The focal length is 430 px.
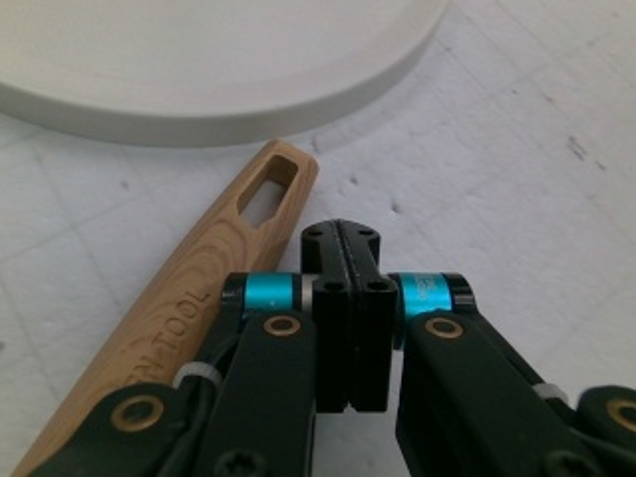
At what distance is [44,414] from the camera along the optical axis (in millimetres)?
87

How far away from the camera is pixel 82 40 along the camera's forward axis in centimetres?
11.6

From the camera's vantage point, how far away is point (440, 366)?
0.203ft

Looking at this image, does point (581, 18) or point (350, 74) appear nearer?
point (350, 74)

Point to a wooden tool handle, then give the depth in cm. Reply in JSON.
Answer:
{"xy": [199, 267], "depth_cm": 9.2}

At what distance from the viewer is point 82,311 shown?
97mm

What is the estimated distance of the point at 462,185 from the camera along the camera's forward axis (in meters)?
0.136

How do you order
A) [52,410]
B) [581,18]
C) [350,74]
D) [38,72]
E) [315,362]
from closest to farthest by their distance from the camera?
[315,362] < [52,410] < [38,72] < [350,74] < [581,18]

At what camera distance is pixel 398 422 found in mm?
76

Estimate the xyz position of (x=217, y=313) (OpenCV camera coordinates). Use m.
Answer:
(-0.017, 0.013, 0.074)

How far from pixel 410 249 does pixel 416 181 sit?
23 millimetres

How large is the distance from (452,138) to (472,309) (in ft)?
0.258

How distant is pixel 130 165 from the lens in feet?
0.377

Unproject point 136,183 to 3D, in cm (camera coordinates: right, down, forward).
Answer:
(-4.9, -1.5, 11.3)

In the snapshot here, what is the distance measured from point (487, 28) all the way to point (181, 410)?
0.577ft

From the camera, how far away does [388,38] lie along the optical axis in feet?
0.459

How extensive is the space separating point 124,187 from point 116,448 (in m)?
0.080

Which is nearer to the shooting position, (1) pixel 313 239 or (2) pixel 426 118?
(1) pixel 313 239
